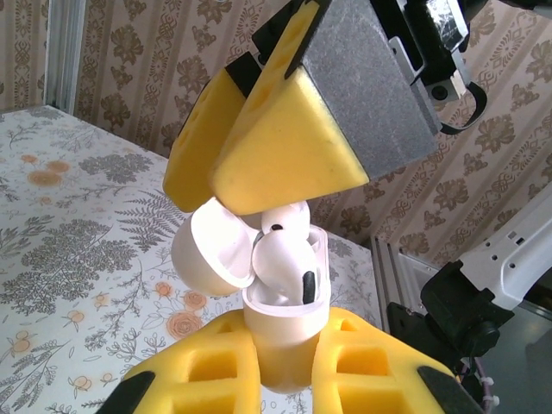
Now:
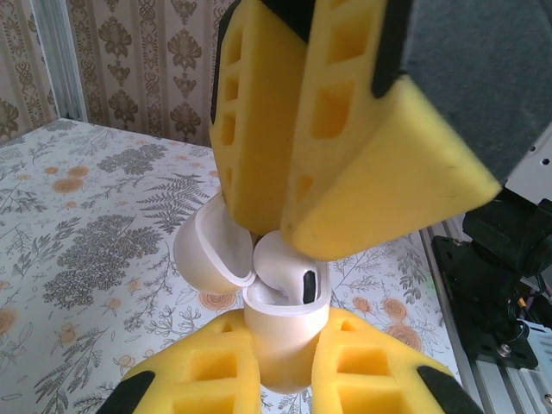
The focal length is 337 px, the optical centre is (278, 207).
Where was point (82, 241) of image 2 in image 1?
[52, 242]
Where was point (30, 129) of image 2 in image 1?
[11, 109]
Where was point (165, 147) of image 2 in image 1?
[150, 160]
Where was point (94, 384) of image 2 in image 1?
[43, 404]
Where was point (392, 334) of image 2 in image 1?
hidden
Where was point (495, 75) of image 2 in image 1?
moved
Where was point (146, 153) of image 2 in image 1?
[131, 163]
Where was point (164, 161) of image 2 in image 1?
[148, 175]
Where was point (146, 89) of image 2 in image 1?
[144, 99]
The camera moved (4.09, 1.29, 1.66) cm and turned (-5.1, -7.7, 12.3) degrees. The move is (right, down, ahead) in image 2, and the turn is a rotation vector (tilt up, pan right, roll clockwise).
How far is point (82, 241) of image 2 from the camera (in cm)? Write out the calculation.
Match in image 1: (52, 242)
Lens distortion: small
Corrected for the turn = (52, 242) rotated by (5.1, 7.7, -12.3) degrees = (122, 249)
Shift in x = 122 − 82 = 40 px
Pixels from centre = 122 − 278 = -156 px
Depth = (focal length × move right − pixels from centre × move ahead) ÷ shift = (337 × 4.09 − (-156) × 1.66) ÷ 40 = (1378.33 − (-258.96)) ÷ 40 = 1637.29 ÷ 40 = 40.9 cm
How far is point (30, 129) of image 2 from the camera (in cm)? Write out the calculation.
Match in image 1: (11, 109)
Lens distortion: small
Corrected for the turn = (11, 109) rotated by (5.1, 7.7, -12.3) degrees = (57, 138)
Shift in x = 57 − 30 = 27 px
Pixels from centre = 57 − 278 = -221 px
Depth = (focal length × move right − pixels from centre × move ahead) ÷ shift = (337 × 4.09 − (-221) × 1.66) ÷ 27 = (1378.33 − (-366.86)) ÷ 27 = 1745.19 ÷ 27 = 64.6 cm
